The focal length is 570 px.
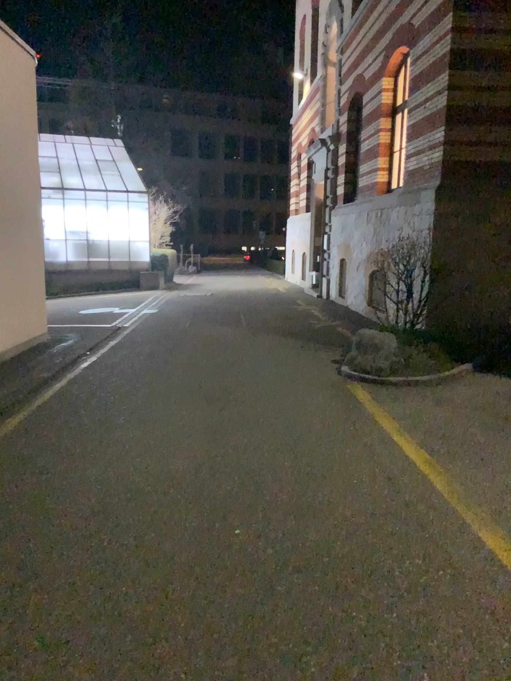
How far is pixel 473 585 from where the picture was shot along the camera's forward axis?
2496 mm

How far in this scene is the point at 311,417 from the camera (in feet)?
16.0

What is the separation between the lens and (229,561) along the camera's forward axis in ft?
8.93

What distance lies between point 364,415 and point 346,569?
236 cm

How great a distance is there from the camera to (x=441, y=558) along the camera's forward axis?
8.90ft

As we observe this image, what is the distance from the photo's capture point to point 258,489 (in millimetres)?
3508

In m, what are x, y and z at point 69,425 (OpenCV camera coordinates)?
(-1.55, 0.77, 4.72)

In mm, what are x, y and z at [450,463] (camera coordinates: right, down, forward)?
(1334, 887, 3865)

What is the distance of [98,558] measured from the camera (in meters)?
2.77

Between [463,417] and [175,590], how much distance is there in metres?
3.13

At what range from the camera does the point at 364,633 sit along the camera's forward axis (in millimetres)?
2209

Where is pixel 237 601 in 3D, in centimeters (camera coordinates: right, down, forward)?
(-7, 115, 242)

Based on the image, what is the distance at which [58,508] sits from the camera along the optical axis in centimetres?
331

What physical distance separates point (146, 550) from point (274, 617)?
810 millimetres

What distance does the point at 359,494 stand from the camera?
3.41 meters

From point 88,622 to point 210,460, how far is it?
1.75 m

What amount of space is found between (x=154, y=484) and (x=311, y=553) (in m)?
1.24
